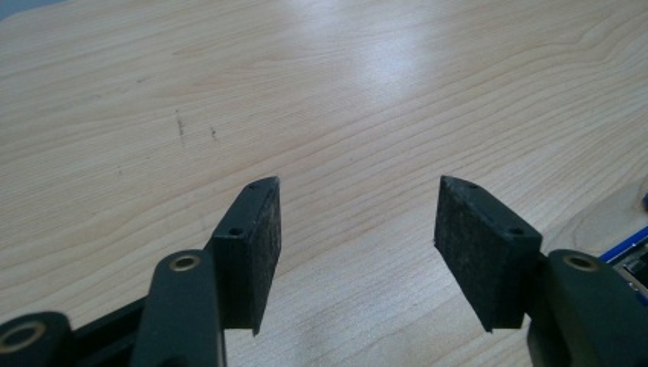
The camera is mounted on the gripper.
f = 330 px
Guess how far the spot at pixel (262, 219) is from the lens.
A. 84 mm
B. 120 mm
A.

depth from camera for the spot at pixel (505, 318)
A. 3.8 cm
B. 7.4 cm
B.

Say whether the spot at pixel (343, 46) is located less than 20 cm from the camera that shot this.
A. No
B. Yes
A.

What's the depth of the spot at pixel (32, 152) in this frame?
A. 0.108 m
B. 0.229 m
B.

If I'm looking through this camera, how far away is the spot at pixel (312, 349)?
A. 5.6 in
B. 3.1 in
A.

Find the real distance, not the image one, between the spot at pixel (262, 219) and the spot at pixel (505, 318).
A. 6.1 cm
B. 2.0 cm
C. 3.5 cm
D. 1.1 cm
A.

